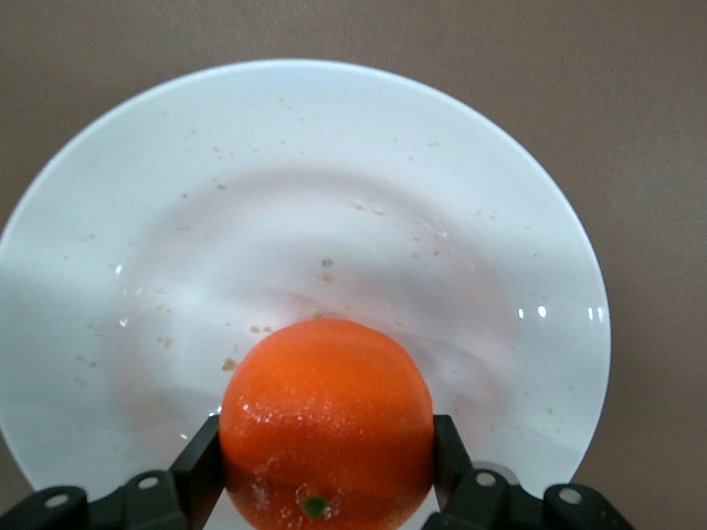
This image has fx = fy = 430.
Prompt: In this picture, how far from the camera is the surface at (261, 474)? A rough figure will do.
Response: roughly 122 millimeters

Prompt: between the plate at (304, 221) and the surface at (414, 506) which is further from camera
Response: the plate at (304, 221)

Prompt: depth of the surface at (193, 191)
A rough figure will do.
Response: roughly 156 millimeters

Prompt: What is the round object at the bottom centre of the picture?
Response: It is an orange fruit, possibly a mandarin or tangerine.

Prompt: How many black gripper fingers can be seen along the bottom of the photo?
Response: Two fingers

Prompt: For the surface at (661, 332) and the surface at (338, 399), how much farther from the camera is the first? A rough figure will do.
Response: roughly 72 millimeters

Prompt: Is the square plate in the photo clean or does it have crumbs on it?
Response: The plate is round rather than square, and it has crumbs on it.

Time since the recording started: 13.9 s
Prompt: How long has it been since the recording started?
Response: 13.9 seconds

